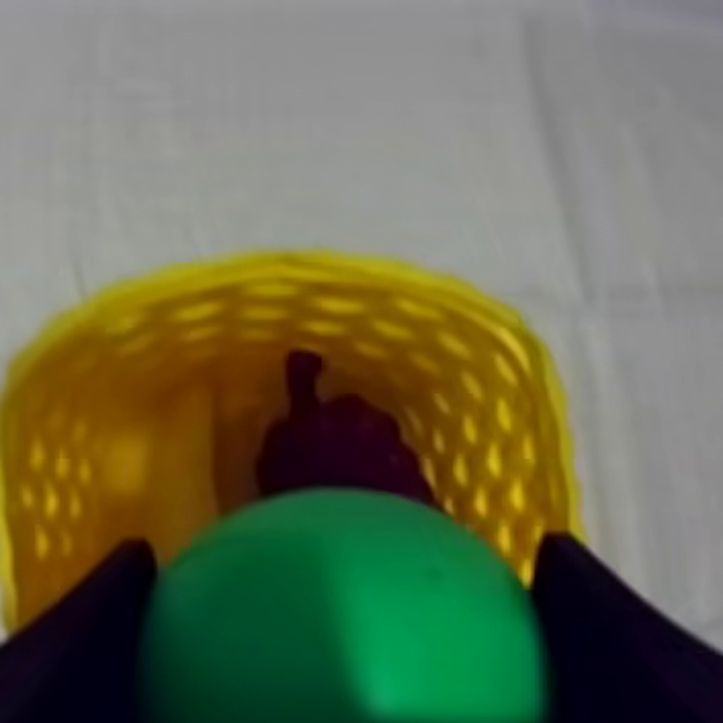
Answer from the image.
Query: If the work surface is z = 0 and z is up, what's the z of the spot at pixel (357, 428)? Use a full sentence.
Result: The spot at pixel (357, 428) is 1.8 inches above the work surface.
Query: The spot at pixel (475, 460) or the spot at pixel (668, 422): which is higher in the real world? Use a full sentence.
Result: Of the spot at pixel (475, 460) and the spot at pixel (668, 422), the spot at pixel (475, 460) is higher.
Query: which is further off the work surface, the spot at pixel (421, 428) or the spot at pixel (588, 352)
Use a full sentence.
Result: Of the spot at pixel (421, 428) and the spot at pixel (588, 352), the spot at pixel (421, 428) is higher.
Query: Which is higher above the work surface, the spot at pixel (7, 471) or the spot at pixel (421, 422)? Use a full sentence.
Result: Of the spot at pixel (7, 471) and the spot at pixel (421, 422), the spot at pixel (7, 471) is higher.
